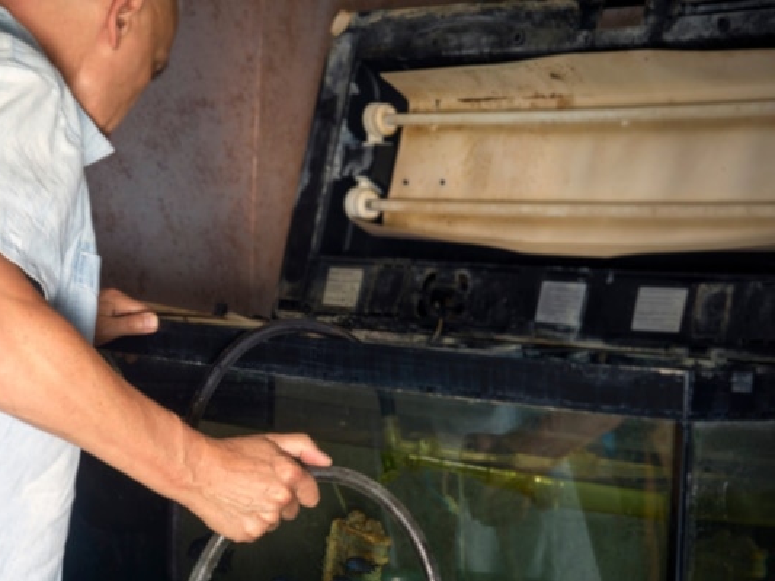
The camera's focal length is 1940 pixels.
**Question:** What's the camera's distance to the shirt pocket at (82, 291)?
**Answer:** 192 cm

